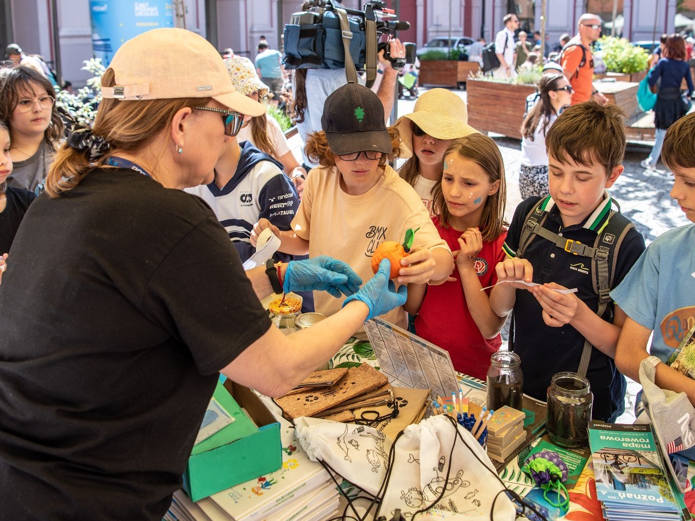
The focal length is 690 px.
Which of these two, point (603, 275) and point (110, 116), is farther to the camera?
point (603, 275)

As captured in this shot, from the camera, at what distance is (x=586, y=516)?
5.14 feet

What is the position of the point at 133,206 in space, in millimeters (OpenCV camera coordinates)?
(-396, -100, 1291)

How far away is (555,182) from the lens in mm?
2105

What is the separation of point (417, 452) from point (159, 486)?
0.62 meters

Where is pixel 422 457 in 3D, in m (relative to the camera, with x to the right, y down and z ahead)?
(0.18, 0.46, 1.62)

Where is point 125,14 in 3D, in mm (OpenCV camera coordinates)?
(-3823, -4239, 11990)

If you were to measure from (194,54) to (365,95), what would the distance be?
982mm

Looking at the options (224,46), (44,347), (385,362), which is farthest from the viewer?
(224,46)

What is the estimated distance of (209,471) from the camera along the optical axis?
1559 mm

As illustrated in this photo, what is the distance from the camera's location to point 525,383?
2282 mm

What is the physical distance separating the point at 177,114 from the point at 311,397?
94cm

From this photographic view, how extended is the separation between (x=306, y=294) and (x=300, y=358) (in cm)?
173

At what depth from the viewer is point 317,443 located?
5.53 feet

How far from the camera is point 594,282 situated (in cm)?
208

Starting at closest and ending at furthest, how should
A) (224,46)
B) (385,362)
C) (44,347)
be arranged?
1. (44,347)
2. (385,362)
3. (224,46)

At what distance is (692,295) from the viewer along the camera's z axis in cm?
179

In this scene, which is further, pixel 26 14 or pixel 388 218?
pixel 26 14

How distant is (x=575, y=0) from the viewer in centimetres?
2662

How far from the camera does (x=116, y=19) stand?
1199 centimetres

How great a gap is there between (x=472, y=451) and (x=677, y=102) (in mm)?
8325

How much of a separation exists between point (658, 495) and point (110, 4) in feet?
40.3

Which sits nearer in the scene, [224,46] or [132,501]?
[132,501]
